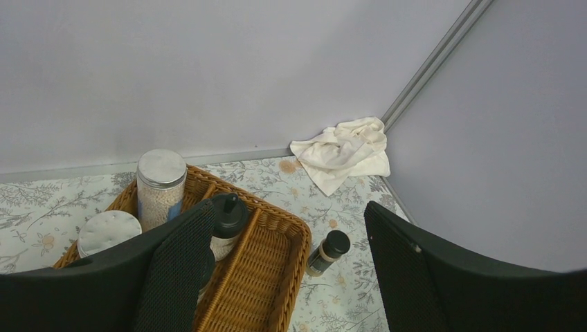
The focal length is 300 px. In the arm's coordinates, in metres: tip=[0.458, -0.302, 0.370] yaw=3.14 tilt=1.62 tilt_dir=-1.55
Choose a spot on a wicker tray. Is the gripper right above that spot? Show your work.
Wicker tray: at (277, 216)
Spot straight below the gripper: below the image
Error right in the image ≈ 0.091 m
Error up in the image ≈ 0.207 m
Image right, in the arm's axes = (cos(yaw), sin(yaw)) = (cos(3.14), sin(3.14)) = (-1.000, 0.002)
Image up, in the arm's axes = (-sin(yaw), cos(yaw)) = (-0.002, -1.000)
Move = error right × image right + error up × image up = 0.091 × (-1.000, 0.002) + 0.207 × (-0.002, -1.000) = (-0.091, -0.207) m
Target = tip + move = (0.458, -0.302) + (-0.091, -0.207) = (0.367, -0.509) m
Distance to move = √((-0.091)² + (-0.207)²) = 0.226 m
Lined up (within 0.02 m)? 0.226 ≥ 0.02, so no
